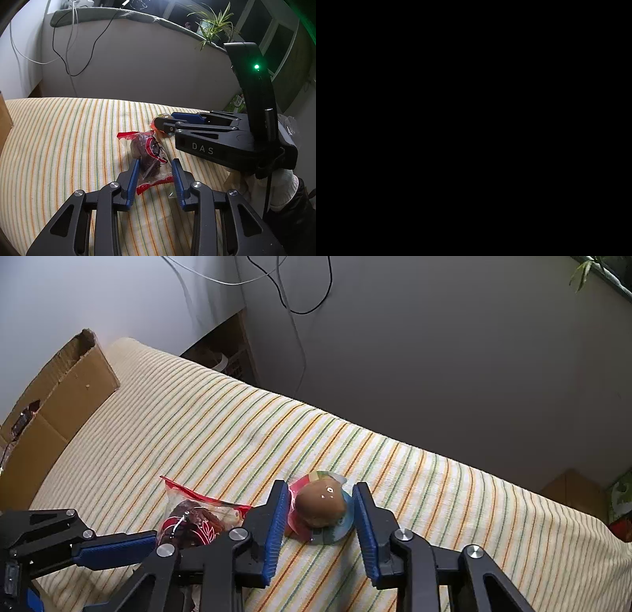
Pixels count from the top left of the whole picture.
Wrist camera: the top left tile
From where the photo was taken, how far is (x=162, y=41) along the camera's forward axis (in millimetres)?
394

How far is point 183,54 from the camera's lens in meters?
0.455

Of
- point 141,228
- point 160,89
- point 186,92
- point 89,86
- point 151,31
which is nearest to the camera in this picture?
point 141,228

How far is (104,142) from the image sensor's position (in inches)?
5.65

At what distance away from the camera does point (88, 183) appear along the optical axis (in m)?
0.105

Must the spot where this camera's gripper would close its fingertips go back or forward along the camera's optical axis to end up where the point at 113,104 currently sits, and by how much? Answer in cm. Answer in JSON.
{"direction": "forward", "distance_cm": 6.2}

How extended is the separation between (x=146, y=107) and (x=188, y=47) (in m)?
0.422

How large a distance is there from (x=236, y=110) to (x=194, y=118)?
2.608 ft

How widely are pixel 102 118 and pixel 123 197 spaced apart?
0.128 meters

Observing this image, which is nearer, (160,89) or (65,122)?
(65,122)

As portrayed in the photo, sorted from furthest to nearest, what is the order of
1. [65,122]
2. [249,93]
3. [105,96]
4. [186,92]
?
1. [186,92]
2. [105,96]
3. [65,122]
4. [249,93]

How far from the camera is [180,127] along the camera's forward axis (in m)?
0.124

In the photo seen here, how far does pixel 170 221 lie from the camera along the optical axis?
0.347ft

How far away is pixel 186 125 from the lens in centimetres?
12.3

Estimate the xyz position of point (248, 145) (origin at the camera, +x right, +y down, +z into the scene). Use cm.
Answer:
(6.7, 1.1, 6.9)

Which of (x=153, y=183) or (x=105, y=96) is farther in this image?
(x=105, y=96)

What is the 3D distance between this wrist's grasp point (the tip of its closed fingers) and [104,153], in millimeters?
61

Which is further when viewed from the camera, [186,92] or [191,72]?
[186,92]

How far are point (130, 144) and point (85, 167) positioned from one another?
0.059 m

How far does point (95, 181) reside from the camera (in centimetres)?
10.9

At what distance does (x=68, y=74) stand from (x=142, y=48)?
33.6 cm

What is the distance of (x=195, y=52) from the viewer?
453 mm

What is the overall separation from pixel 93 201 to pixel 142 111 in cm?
16.4

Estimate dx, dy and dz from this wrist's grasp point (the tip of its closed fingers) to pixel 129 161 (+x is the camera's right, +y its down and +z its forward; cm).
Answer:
(-3.1, 0.2, 0.9)

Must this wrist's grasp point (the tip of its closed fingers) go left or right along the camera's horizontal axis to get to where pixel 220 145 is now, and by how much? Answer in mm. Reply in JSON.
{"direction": "right", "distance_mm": 48}

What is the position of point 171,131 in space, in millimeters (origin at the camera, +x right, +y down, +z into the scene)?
(19, 0, 151)

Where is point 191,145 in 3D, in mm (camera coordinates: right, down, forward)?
(30, 13, 100)
